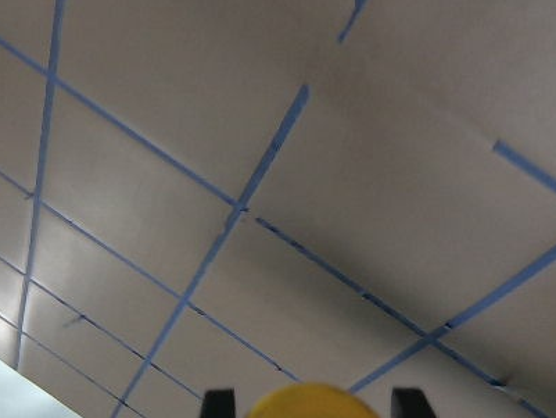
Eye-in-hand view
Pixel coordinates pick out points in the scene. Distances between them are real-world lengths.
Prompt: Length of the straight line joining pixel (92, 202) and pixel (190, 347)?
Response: 27.5cm.

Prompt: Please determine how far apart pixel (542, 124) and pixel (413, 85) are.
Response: 9.4cm.

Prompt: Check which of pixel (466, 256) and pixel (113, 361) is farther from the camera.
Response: Pixel (113, 361).

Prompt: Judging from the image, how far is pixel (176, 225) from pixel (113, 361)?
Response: 46.8cm.

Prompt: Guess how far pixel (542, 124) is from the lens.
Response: 45.4cm.

